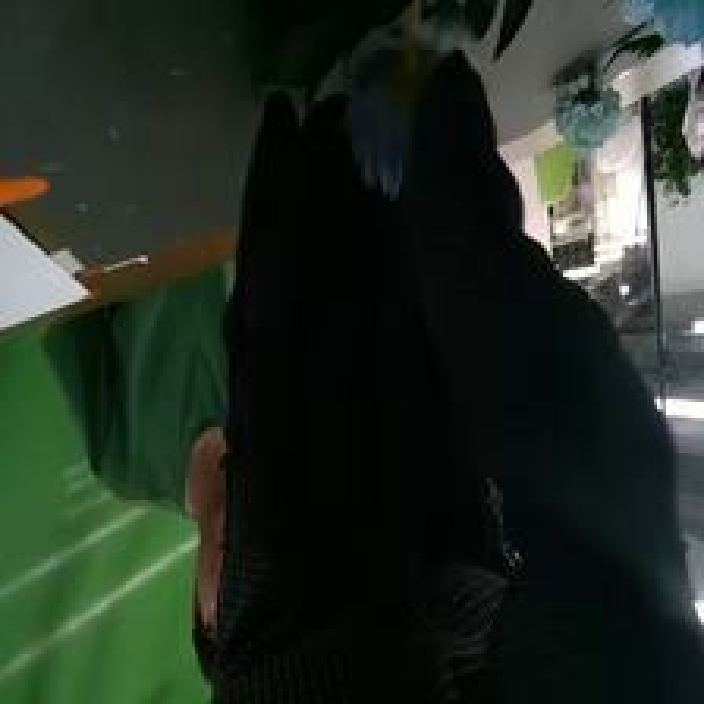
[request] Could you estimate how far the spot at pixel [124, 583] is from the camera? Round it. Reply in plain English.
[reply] Approximately 106 centimetres.
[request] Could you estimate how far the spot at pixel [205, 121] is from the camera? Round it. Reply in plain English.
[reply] Approximately 12 centimetres.
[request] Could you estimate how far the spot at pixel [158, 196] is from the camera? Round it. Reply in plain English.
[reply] Approximately 16 centimetres.
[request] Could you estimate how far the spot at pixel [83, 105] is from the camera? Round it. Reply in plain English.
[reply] Approximately 9 centimetres.
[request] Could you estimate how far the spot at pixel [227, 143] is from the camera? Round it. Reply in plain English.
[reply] Approximately 14 centimetres.
